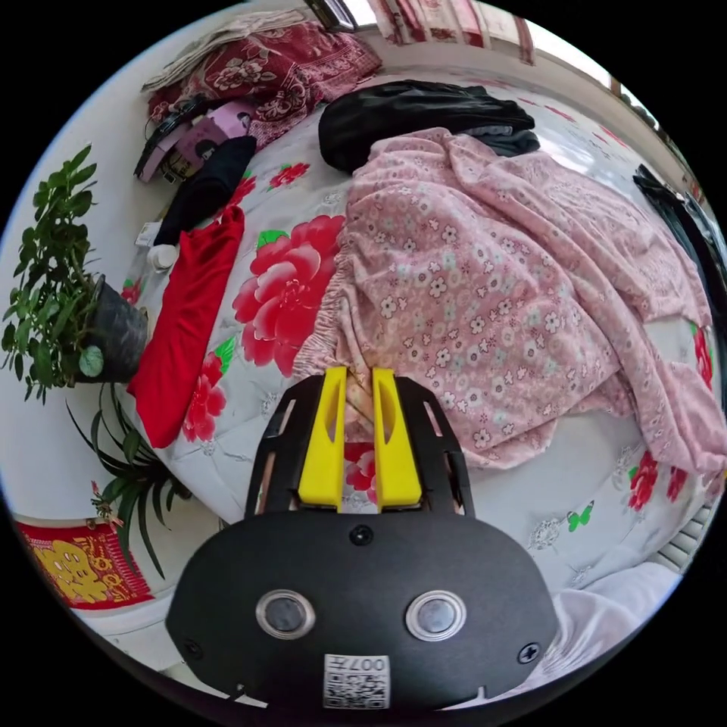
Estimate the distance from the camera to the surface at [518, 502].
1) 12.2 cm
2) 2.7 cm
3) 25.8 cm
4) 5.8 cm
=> 1
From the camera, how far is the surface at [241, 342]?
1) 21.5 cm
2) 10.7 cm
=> 1
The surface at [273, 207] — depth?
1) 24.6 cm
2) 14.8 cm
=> 1
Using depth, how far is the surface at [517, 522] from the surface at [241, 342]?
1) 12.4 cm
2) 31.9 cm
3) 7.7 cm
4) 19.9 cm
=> 2
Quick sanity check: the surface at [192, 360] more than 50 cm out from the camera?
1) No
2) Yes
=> 1
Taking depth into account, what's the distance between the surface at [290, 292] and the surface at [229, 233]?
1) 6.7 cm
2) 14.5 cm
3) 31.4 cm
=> 2
